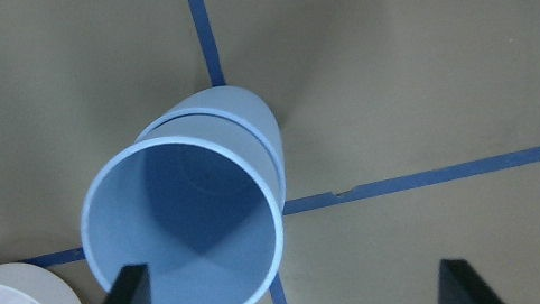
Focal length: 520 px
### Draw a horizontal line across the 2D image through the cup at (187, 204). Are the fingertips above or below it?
below

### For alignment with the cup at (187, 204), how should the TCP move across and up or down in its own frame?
2.0 inches to the left and 1.1 inches down

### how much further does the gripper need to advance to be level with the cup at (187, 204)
5.8 inches

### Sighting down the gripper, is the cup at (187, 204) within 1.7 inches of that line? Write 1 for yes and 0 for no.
0

